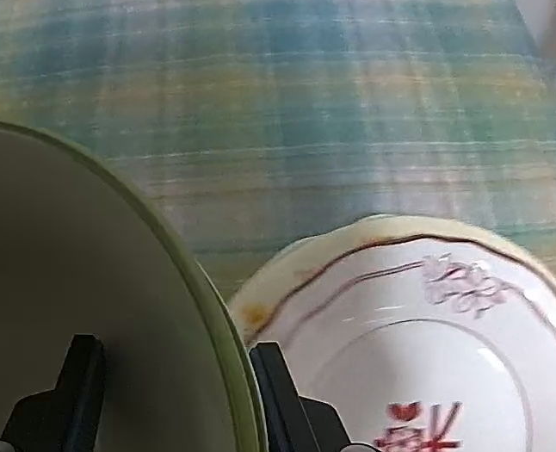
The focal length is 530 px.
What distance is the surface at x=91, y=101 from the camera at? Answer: 31.5 centimetres.
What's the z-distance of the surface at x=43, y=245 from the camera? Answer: 10.7 centimetres.
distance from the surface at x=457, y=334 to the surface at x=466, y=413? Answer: 3.7 centimetres.
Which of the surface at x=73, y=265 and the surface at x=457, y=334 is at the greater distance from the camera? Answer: The surface at x=457, y=334.
